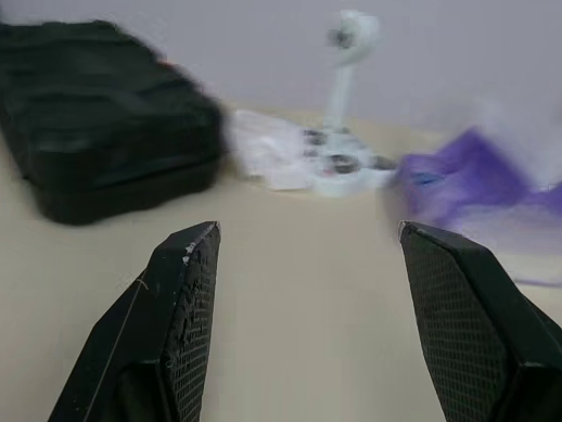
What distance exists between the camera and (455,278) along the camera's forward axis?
0.074m

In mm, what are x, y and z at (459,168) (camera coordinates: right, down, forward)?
(130, -31, 313)

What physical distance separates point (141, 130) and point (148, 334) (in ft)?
0.794

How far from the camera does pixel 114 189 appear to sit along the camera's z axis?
28.4cm

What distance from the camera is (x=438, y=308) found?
3.17 inches

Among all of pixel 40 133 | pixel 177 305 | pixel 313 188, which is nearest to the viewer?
pixel 177 305

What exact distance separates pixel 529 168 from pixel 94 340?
0.304m

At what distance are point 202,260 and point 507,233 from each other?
0.264 metres

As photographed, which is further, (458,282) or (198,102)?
(198,102)

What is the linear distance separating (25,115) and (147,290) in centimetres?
26.4

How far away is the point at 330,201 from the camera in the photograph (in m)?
0.346

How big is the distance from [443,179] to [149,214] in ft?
0.695

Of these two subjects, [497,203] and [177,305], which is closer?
[177,305]

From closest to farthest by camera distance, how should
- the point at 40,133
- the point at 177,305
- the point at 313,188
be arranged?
the point at 177,305, the point at 40,133, the point at 313,188

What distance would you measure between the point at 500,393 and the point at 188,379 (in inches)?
1.85

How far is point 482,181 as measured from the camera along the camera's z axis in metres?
0.297

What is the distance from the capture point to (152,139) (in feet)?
0.943

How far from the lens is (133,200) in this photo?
0.300m

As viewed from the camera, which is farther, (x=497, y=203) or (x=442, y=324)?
(x=497, y=203)

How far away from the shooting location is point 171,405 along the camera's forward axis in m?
0.063

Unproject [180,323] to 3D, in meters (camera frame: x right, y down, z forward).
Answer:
(-0.016, 0.018, 0.067)

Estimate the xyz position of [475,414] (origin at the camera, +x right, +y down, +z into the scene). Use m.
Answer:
(0.031, 0.032, 0.068)

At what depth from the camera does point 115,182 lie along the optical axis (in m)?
0.283
